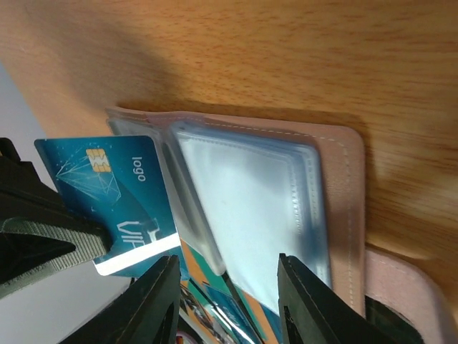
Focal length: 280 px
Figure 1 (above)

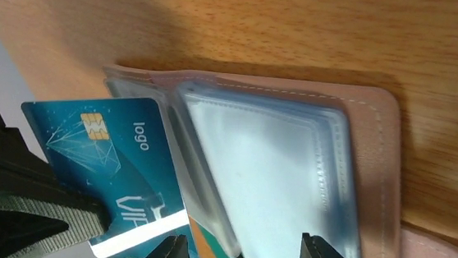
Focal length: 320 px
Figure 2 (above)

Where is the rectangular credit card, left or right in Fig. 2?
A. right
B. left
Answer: B.
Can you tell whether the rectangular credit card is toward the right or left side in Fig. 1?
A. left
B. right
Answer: A.
